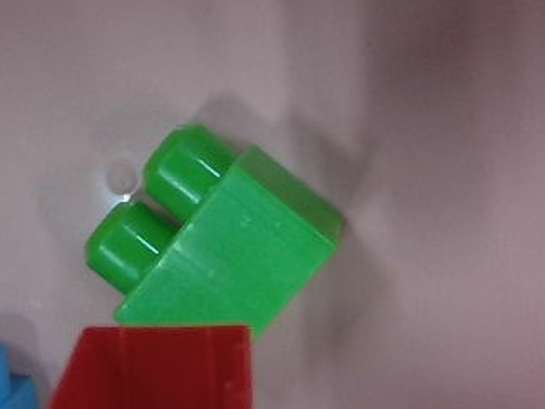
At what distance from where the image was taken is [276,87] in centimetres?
24.4

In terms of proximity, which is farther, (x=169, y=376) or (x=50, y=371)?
(x=50, y=371)

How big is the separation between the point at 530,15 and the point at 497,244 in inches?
2.79

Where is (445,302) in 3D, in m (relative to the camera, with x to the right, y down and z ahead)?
(0.056, 0.032, 0.256)

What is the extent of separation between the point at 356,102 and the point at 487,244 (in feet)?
0.200

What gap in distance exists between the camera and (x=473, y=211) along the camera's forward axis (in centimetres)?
24.6

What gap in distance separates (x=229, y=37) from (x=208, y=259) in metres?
0.071

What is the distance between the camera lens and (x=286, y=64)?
242 millimetres

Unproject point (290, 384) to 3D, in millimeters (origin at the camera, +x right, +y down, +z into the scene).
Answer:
(6, 62, 272)

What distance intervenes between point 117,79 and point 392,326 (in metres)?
0.122

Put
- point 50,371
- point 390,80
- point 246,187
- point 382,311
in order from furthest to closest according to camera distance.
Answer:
point 50,371 > point 382,311 > point 390,80 > point 246,187

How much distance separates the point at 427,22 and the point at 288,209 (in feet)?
0.233

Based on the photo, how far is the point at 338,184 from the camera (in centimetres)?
25.0

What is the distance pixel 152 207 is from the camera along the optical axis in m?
0.251

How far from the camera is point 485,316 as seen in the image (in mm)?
255

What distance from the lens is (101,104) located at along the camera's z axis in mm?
254

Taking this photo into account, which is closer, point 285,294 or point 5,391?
point 285,294

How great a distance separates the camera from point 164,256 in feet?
0.742

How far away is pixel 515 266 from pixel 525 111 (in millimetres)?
50

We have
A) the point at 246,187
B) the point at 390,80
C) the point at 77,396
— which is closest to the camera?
the point at 77,396

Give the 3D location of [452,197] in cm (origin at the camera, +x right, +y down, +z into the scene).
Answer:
(5.6, -0.2, 24.6)

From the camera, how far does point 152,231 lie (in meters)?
0.232

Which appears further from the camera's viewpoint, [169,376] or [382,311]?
[382,311]
